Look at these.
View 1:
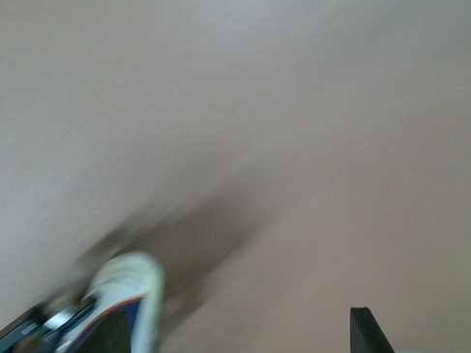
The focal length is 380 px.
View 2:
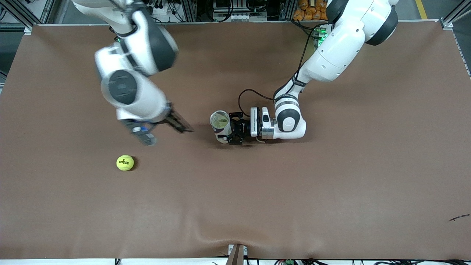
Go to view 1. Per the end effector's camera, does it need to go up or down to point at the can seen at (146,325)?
down
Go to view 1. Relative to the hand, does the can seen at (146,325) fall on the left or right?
left
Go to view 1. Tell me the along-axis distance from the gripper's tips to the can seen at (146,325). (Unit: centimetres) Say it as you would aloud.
seventeen centimetres
